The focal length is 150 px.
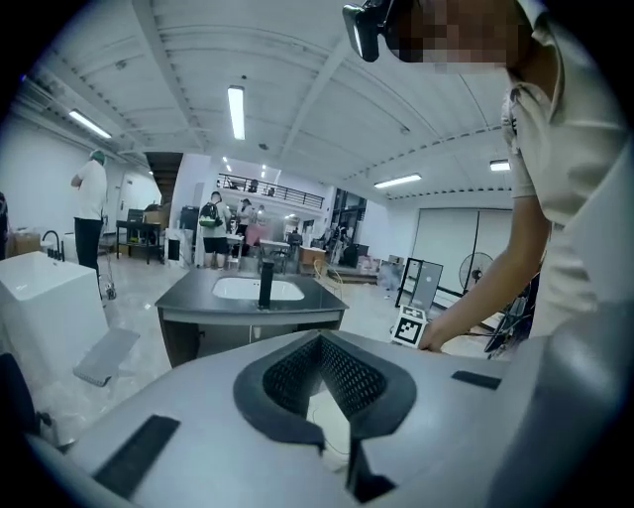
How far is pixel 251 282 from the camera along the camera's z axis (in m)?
0.813

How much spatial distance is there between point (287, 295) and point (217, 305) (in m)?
0.331

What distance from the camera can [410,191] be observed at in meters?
3.723

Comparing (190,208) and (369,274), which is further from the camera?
(369,274)

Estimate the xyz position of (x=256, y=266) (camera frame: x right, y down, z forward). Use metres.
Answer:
(-1.555, 0.268, 3.626)

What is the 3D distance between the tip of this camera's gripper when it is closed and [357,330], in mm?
2014

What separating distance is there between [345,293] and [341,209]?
12.400 feet

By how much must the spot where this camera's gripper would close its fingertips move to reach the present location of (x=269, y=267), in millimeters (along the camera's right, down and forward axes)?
(-180, -11, 419)

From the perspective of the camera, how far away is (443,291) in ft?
10.212

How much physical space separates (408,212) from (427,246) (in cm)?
122.0

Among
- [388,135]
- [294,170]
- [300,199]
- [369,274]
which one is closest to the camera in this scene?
[388,135]

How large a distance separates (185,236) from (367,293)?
171.98 inches

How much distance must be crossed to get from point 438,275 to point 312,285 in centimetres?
248.8

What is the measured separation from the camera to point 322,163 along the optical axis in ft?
10.951

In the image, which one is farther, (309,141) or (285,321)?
(309,141)

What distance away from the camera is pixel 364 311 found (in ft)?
8.141

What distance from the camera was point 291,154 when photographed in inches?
121.55

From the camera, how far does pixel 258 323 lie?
521 millimetres

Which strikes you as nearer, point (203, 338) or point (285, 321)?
point (285, 321)

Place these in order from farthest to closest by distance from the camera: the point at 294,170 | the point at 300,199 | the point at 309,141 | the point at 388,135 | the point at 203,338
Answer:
the point at 300,199, the point at 294,170, the point at 309,141, the point at 388,135, the point at 203,338

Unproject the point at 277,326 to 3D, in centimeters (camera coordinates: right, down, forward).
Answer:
(-29.7, 54.1, 104.7)

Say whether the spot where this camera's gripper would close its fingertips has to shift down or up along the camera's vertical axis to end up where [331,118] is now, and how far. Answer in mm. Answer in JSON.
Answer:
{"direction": "up", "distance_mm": 2159}

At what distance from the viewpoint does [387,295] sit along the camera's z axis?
3551mm

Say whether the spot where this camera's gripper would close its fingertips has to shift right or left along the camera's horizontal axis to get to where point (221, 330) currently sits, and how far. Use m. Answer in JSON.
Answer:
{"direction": "left", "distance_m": 0.676}

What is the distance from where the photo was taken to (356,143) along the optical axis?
2302mm

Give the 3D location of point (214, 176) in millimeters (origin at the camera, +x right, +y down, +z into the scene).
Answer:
(-2370, -1849, 2788)

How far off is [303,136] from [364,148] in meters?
1.169
